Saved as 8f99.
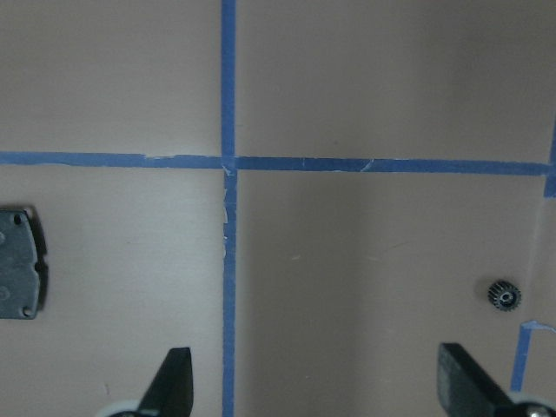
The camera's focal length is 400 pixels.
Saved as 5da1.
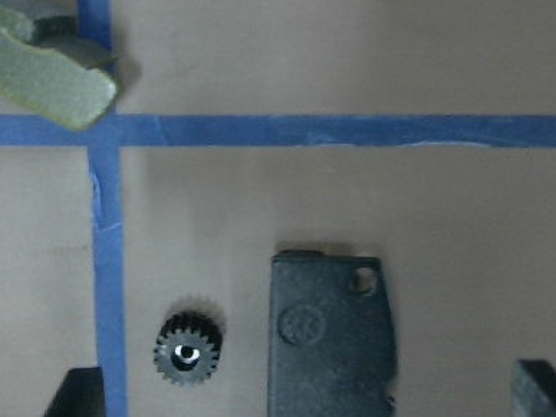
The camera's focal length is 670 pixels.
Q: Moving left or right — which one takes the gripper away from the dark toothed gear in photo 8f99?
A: Left
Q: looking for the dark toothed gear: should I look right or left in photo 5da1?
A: Left
